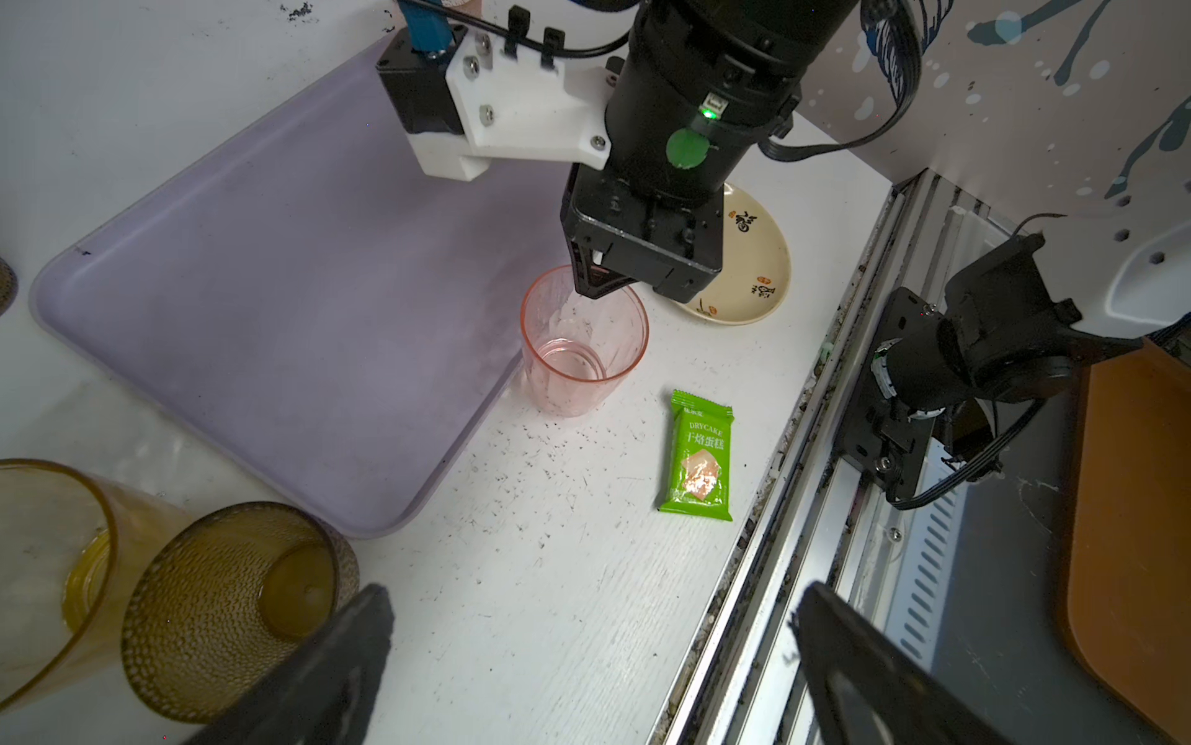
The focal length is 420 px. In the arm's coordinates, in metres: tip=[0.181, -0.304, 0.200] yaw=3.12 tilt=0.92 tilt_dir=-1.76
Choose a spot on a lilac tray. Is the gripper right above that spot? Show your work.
Lilac tray: at (270, 283)
Spot straight below the gripper: (524, 583)
Error right in the image ≈ -0.187 m
Error up in the image ≈ 0.178 m
Image right, in the arm's axes = (cos(yaw), sin(yaw)) = (cos(3.12), sin(3.12)) = (-1.000, 0.022)
Image up, in the arm's axes = (-sin(yaw), cos(yaw)) = (-0.022, -1.000)
Move = error right × image right + error up × image up = -0.187 × (-1.000, 0.022) + 0.178 × (-0.022, -1.000) = (0.183, -0.182) m
Goal = tip + move = (0.181, -0.304) + (0.183, -0.182) = (0.364, -0.486) m
Distance to move = √(0.183² + (-0.182)²) = 0.258 m
Lined up (within 0.02 m)? 0.258 ≥ 0.02, so no
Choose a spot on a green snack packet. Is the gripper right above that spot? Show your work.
Green snack packet: at (700, 458)
Spot straight below the gripper: (524, 583)
Error right in the image ≈ 0.119 m
Error up in the image ≈ 0.075 m
Image right, in the arm's axes = (cos(yaw), sin(yaw)) = (cos(3.12), sin(3.12)) = (-1.000, 0.022)
Image up, in the arm's axes = (-sin(yaw), cos(yaw)) = (-0.022, -1.000)
Move = error right × image right + error up × image up = 0.119 × (-1.000, 0.022) + 0.075 × (-0.022, -1.000) = (-0.121, -0.072) m
Goal = tip + move = (0.181, -0.304) + (-0.121, -0.072) = (0.060, -0.376) m
Distance to move = √((-0.121)² + (-0.072)²) = 0.141 m
Lined up (within 0.02 m)? 0.141 ≥ 0.02, so no
